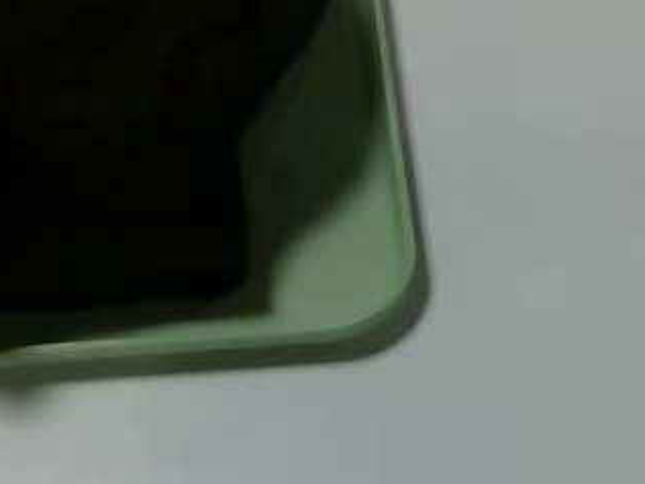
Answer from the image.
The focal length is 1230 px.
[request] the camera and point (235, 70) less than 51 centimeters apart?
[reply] Yes.
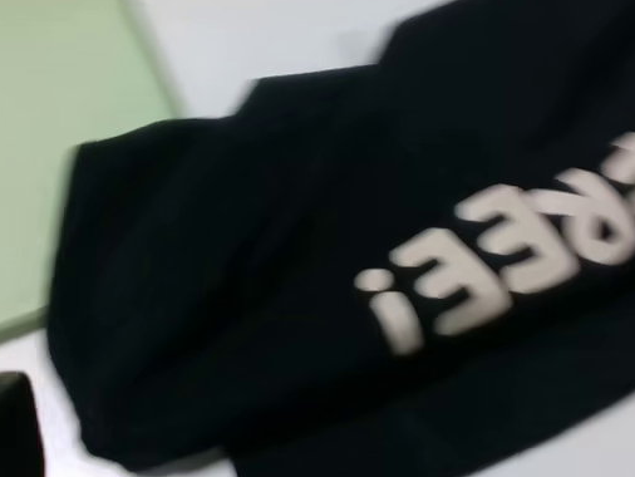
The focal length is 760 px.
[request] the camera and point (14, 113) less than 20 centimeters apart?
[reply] No.
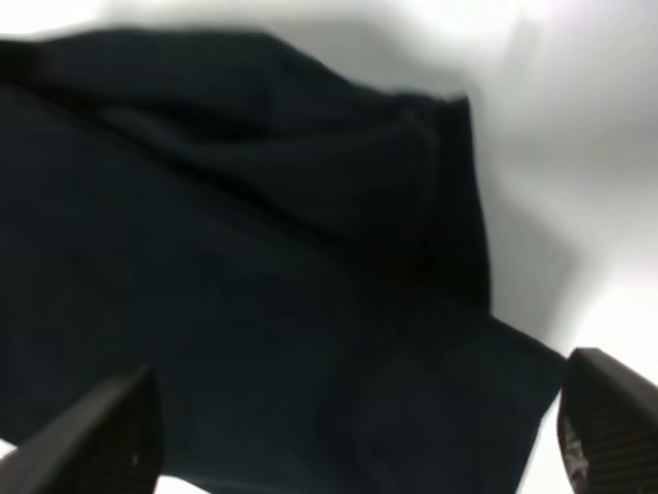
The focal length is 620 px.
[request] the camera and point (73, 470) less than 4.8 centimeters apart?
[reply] No.
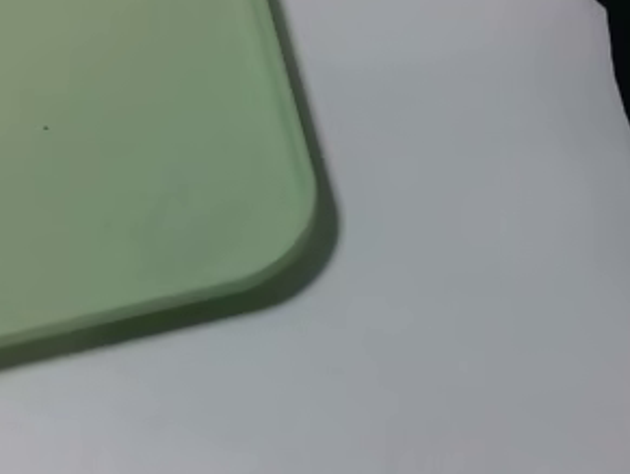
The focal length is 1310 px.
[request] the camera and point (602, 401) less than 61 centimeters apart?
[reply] Yes.
